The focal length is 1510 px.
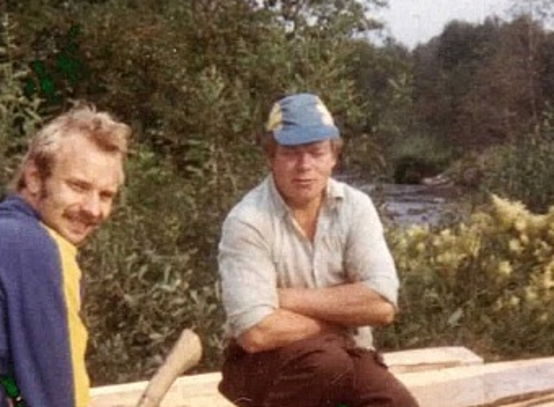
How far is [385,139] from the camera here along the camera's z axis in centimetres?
649

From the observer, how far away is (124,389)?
15.6ft

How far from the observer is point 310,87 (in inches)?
208

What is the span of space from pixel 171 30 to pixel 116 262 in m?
0.93

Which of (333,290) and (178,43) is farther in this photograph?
(178,43)

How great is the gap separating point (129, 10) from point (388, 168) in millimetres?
1951

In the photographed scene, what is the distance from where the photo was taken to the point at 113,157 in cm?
292

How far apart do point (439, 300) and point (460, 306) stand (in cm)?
16

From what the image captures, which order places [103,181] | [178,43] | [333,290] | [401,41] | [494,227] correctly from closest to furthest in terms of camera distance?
[103,181], [333,290], [178,43], [401,41], [494,227]

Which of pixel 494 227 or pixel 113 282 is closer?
pixel 113 282

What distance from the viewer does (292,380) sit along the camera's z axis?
367 cm

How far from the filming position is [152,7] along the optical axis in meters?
4.95

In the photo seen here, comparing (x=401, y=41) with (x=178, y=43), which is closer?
(x=178, y=43)

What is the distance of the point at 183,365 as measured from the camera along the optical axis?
120 inches

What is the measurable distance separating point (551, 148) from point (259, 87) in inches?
149

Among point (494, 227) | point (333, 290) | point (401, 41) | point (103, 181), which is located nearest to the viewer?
point (103, 181)

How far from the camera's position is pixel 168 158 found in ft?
17.7

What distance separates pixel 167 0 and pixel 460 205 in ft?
11.5

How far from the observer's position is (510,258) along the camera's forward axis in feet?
24.7

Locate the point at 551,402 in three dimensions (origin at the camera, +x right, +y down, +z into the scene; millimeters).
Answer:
(928, 674, 5063)

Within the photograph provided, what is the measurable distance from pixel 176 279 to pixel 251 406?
1.49 metres

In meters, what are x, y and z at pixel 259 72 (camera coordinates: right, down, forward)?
(-0.06, -0.44, 5.08)

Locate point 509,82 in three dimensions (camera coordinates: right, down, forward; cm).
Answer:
(128, -67, 827)
